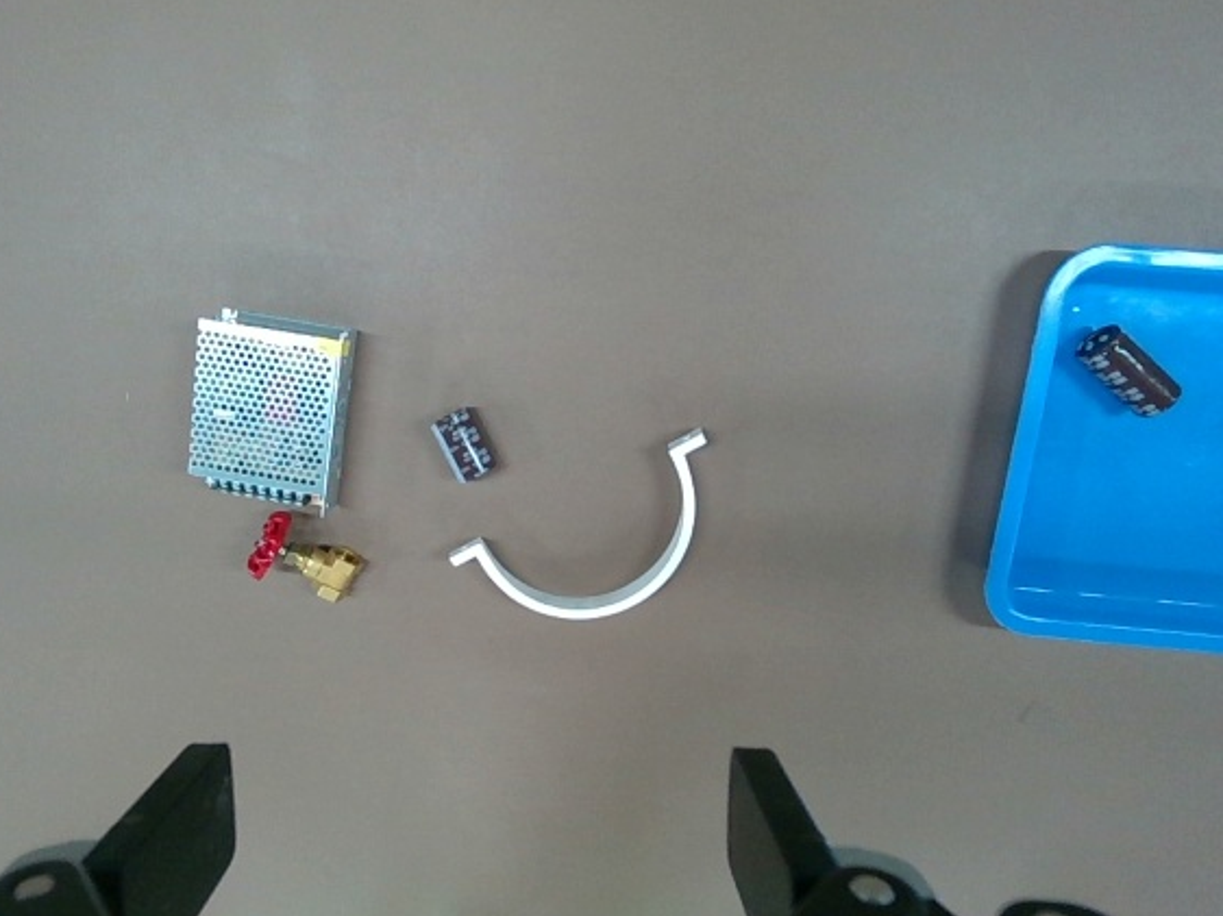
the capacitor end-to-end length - 69 mm
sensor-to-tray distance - 600 mm
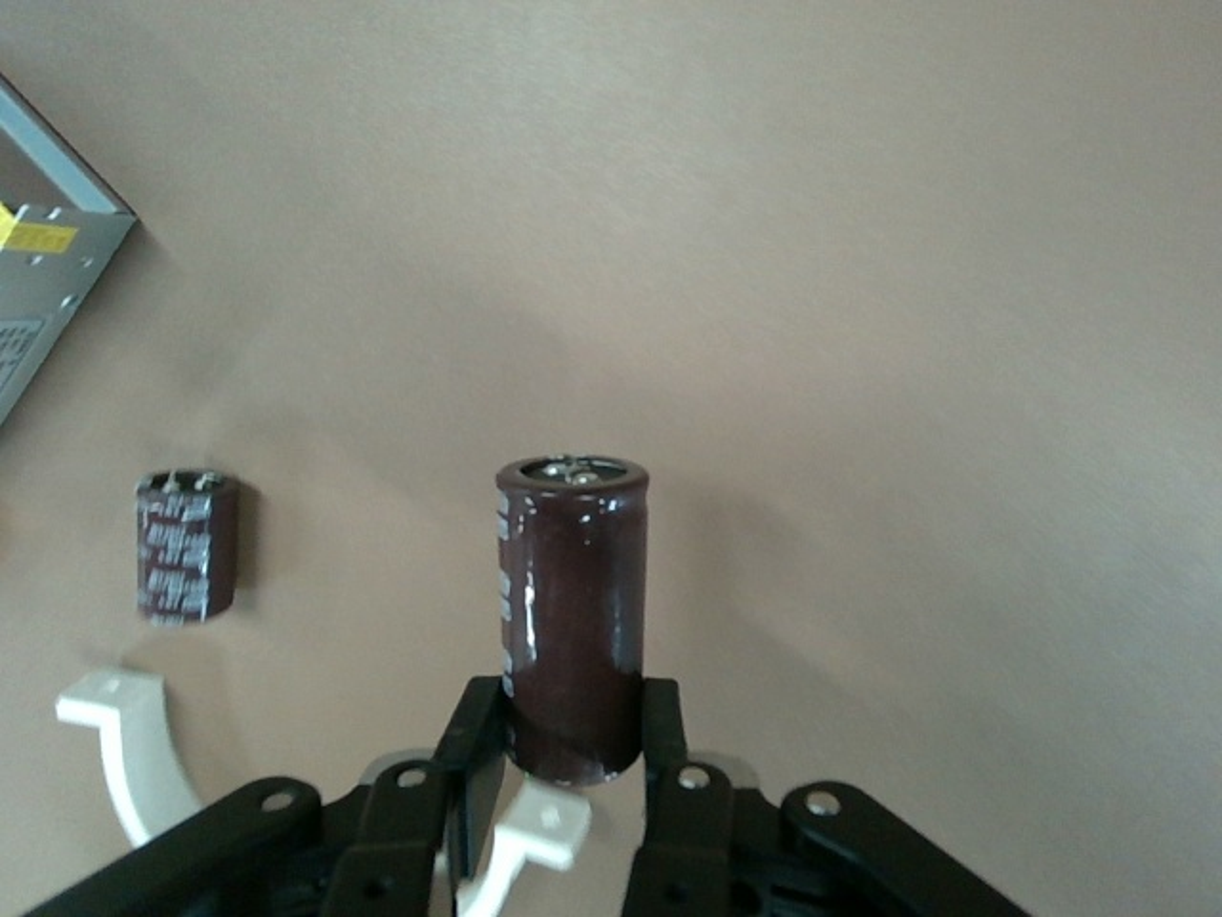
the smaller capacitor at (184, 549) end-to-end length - 51 mm
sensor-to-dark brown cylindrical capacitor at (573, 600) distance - 143 mm
